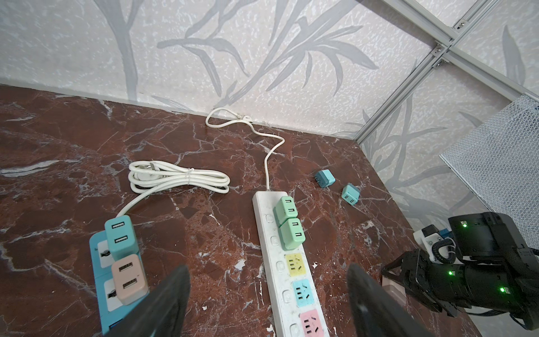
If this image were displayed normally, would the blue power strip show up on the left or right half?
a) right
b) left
b) left
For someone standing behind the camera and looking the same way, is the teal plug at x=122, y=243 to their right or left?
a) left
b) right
a) left
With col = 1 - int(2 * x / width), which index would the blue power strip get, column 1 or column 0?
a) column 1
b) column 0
a) column 1
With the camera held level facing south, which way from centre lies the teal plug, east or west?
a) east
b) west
a) east
